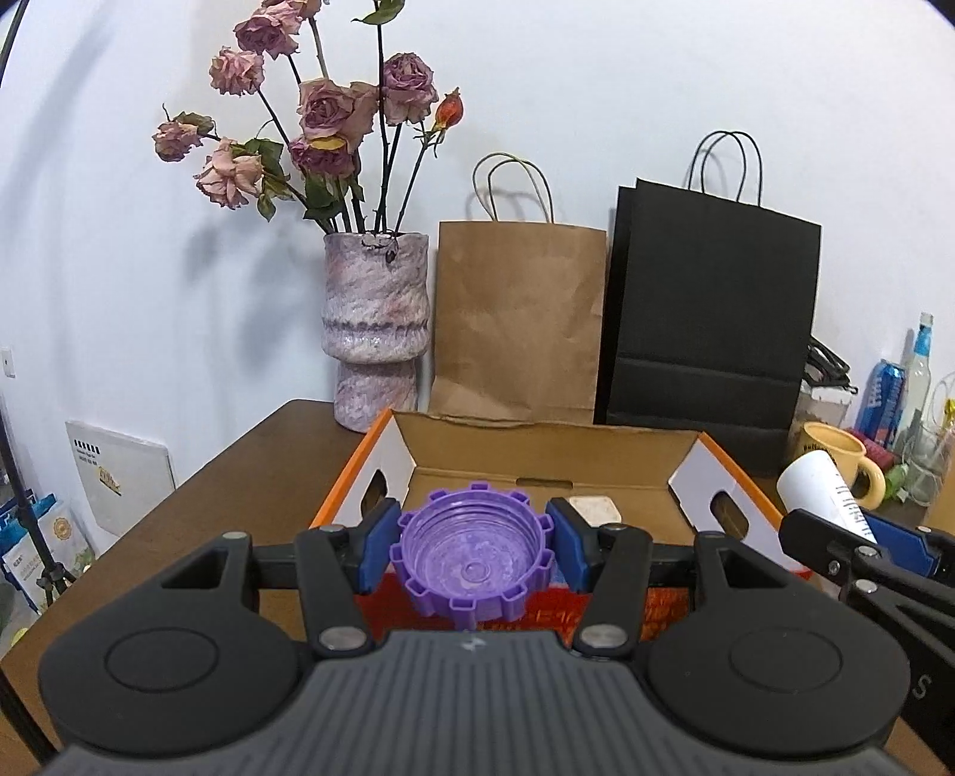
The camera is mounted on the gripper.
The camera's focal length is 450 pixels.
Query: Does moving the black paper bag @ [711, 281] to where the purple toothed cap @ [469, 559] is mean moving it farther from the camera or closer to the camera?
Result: Closer
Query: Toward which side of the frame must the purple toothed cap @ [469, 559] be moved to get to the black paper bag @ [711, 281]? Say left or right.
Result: Right
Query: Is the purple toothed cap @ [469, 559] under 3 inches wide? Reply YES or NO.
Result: YES
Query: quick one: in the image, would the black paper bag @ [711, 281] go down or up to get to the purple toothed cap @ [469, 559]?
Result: Down
